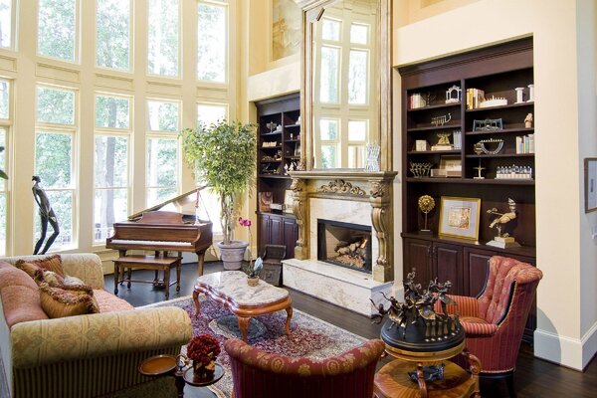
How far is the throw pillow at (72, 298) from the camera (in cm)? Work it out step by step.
Edge pixels: (40, 301), (94, 296)
Physical span ≈ 36.2 cm
Span in the image = √((94 - 40)² + (301 - 296)²) = 54 px
Focal length ≈ 400 px
Depth = focal length · physical span / span in the image = 400 · 36.2 / 54 = 268.1 cm
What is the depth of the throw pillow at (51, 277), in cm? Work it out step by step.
Edge pixels: (35, 277), (64, 282)
Physical span ≈ 24.5 cm
Span in the image = √((64 - 35)² + (282 - 277)²) = 29 px
Depth = focal length · physical span / span in the image = 400 · 24.5 / 29 = 337.9 cm
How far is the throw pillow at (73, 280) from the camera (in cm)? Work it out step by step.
Edge pixels: (64, 278), (84, 283)
Physical span ≈ 20.0 cm
Span in the image = √((84 - 64)² + (283 - 278)²) = 21 px
Depth = focal length · physical span / span in the image = 400 · 20.0 / 21 = 381.0 cm
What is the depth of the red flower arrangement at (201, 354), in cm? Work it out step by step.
Edge pixels: (203, 333), (203, 371)
Physical span ≈ 21.3 cm
Span in the image = 371 - 333 = 38 px
Depth = focal length · physical span / span in the image = 400 · 21.3 / 38 = 224.2 cm
